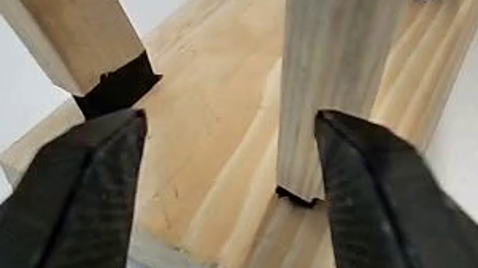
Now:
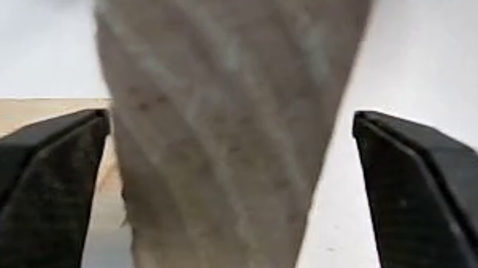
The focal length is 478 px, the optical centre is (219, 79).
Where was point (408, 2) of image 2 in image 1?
out of view
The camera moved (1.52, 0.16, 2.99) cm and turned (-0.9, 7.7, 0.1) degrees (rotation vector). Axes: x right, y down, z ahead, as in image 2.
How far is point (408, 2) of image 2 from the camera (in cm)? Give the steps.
Match in image 1: out of view, so can't triangulate
Depth ≈ 25.3 cm
